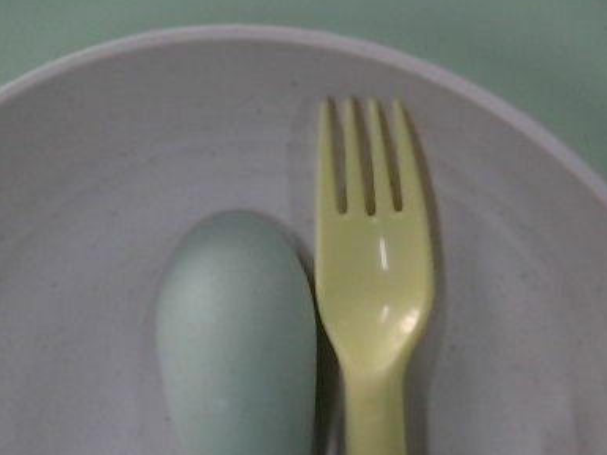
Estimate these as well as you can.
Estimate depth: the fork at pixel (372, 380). 15.4 cm.
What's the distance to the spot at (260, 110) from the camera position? 15.7 cm.
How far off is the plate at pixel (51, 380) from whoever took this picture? 17.6 cm.
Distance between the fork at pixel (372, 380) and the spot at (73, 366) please 7.2 cm.
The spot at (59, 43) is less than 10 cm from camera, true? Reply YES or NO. NO.
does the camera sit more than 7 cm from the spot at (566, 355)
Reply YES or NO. YES.
